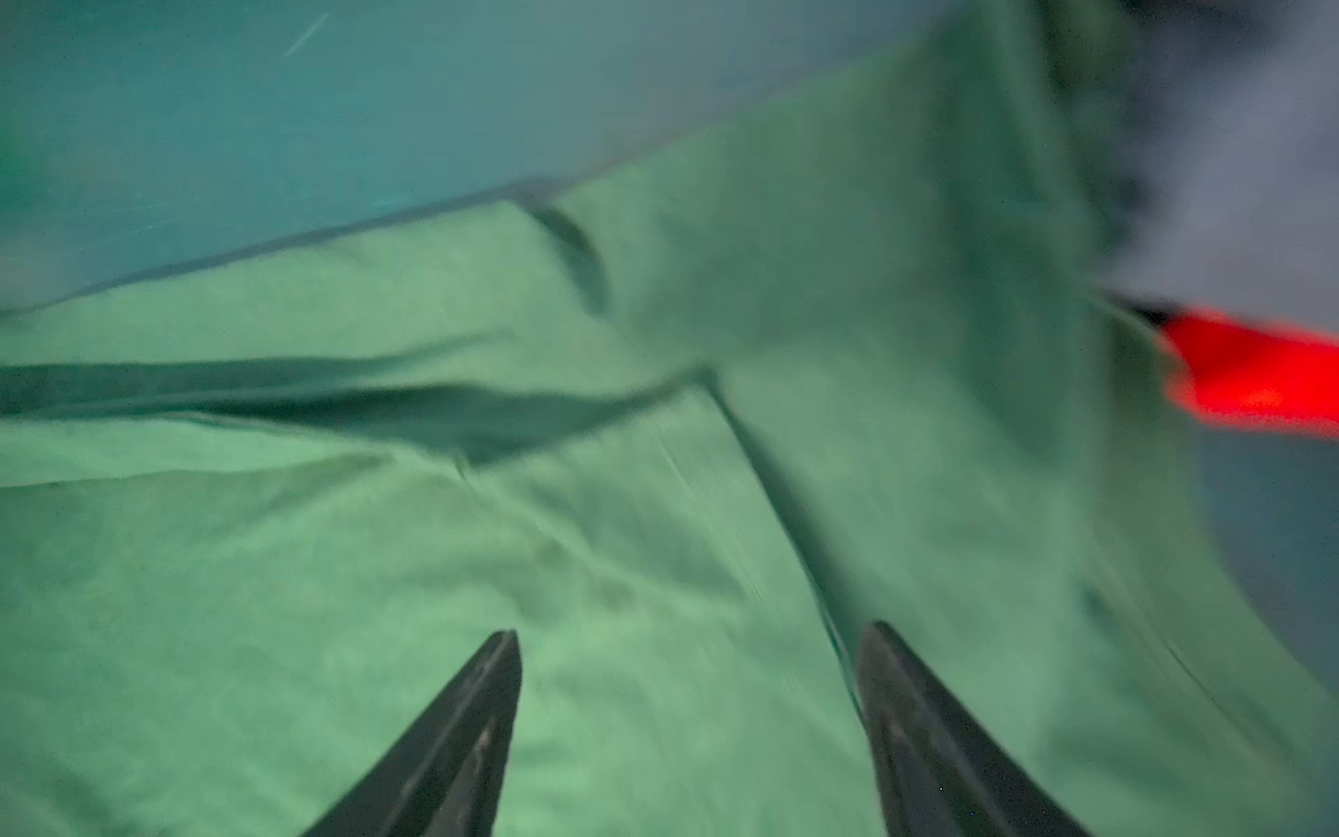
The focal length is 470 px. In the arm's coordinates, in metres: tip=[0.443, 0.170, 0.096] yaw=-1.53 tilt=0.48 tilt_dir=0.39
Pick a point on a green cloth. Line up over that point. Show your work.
Green cloth: pixel (741, 405)
Spot straight below the gripper: (704, 533)
Offset right in the image ≈ 0.014 m
Offset up in the image ≈ 0.044 m
Image right, in the arm's axes = (cos(yaw), sin(yaw)) = (cos(-1.53), sin(-1.53)) = (0.041, -0.999)
Image up, in the arm's axes = (-sin(yaw), cos(yaw)) = (0.999, 0.041)
Move = offset right × image right + offset up × image up = 0.014 × (0.041, -0.999) + 0.044 × (0.999, 0.041) = (0.045, -0.012) m
New position = tip + move = (0.443, 0.170) + (0.045, -0.012) = (0.488, 0.158) m
Length of the move = √(0.045² + (-0.012)²) = 0.047 m
Already lined up (within 0.02 m)? 0.047 ≥ 0.02, so no
